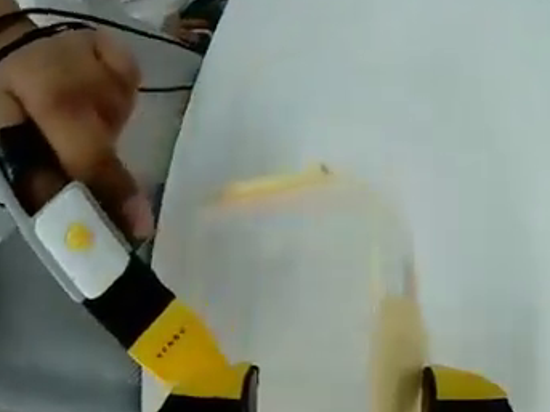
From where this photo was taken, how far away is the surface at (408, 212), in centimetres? about 19.3 centimetres
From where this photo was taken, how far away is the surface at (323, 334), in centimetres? about 19.2 centimetres
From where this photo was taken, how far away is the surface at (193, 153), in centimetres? about 32.5 centimetres
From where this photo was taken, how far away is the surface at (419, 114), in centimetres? about 21.4 centimetres
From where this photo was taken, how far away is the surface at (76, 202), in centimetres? about 9.1 centimetres
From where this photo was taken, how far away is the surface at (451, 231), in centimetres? about 17.5 centimetres
